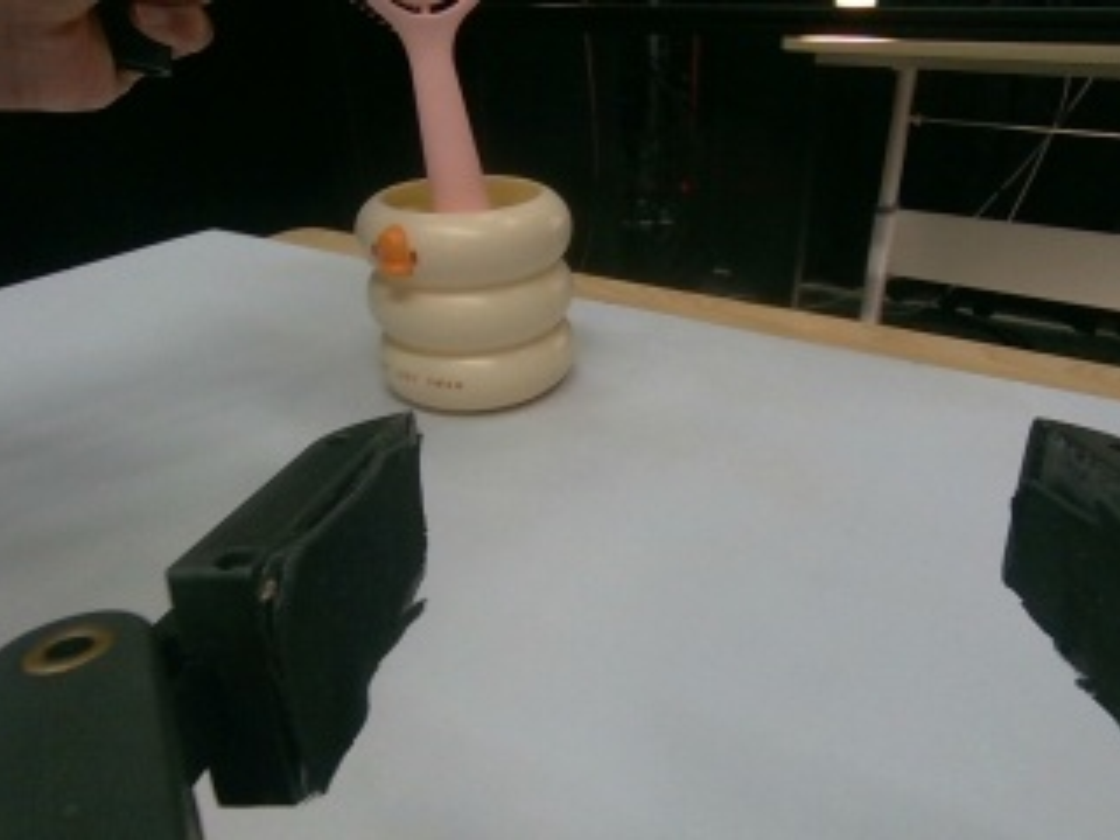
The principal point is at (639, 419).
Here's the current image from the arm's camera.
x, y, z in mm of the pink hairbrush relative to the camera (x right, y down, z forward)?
(-88, -117, 348)
